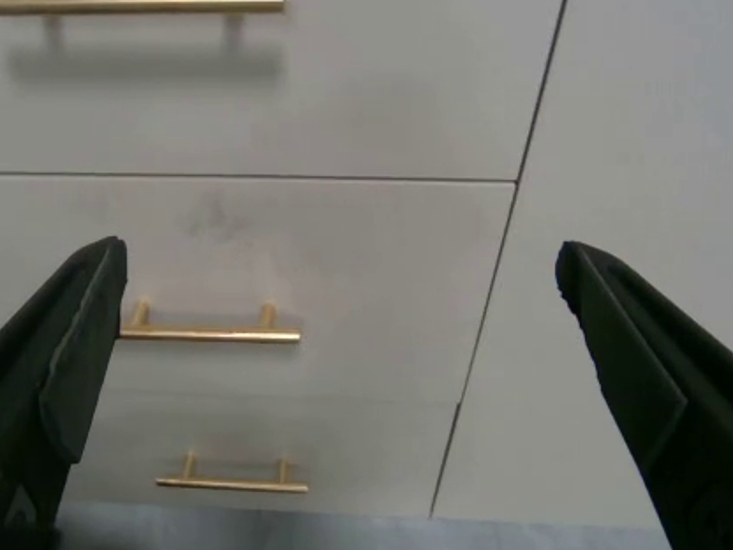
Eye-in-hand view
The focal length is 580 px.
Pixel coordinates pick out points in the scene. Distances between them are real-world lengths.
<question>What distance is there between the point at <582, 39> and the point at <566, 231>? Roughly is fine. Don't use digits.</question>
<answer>Five inches.</answer>
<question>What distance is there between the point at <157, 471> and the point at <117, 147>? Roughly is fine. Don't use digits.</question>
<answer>Seventeen inches.</answer>
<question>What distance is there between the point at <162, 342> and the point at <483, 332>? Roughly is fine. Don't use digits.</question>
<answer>Ten inches.</answer>
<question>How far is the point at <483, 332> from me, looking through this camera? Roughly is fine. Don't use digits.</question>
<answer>Eighteen inches.</answer>
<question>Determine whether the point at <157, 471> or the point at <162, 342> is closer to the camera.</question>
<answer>The point at <162, 342>.</answer>
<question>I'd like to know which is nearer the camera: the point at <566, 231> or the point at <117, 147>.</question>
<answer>The point at <117, 147>.</answer>
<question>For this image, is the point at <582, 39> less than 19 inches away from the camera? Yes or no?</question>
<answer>Yes.</answer>
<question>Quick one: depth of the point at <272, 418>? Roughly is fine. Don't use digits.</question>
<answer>Twenty-one inches.</answer>
